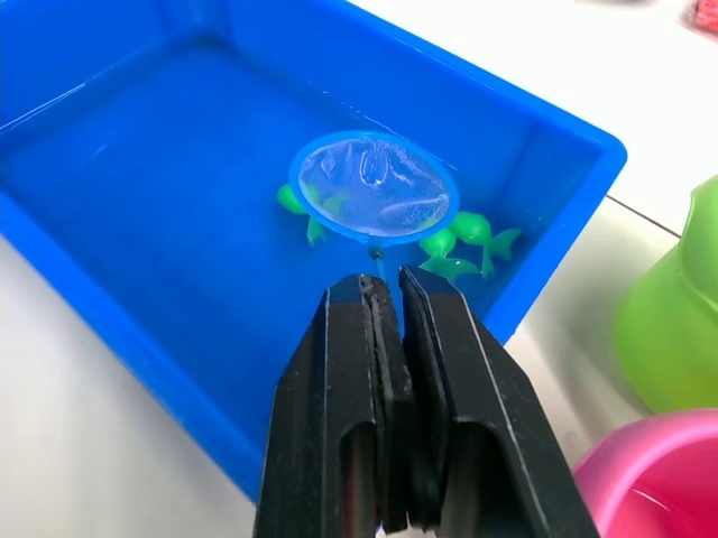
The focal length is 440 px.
<question>From this vantage point, how far off is the spot at x=86, y=294?</question>
<answer>0.141 m.</answer>
<question>From where this photo was taken, how far away is the spot at x=277, y=81?</question>
<answer>0.283 m.</answer>
<question>Which is the more faraway one, the spot at x=423, y=491 or the spot at x=674, y=377?</question>
<answer>The spot at x=674, y=377.</answer>
<question>Is the spot at x=239, y=151 out past 0.2 m from the camera? Return a boolean.</question>
<answer>True</answer>
<question>What is the true 3D distance from the spot at x=423, y=491 to the spot at x=535, y=398?</question>
<answer>0.020 m.</answer>
<question>What's the depth to the spot at x=535, y=398?</question>
<answer>0.060 m.</answer>
